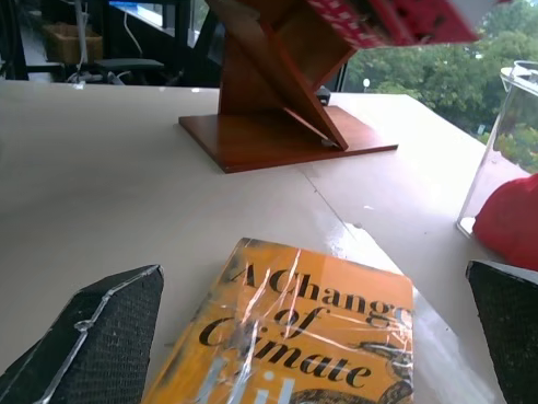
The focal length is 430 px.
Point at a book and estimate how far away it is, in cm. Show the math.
Pixel: (281, 391)
Edge pixels: (165, 365), (411, 365)
Size in the image = 411 - 165 = 246 px
True size ≈ 13.8 cm
Depth = focal length × true size / size in the image = 430 × 13.8 / 246 = 24.1 cm
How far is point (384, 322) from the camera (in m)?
0.270
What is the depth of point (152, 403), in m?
0.213
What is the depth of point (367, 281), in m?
0.303
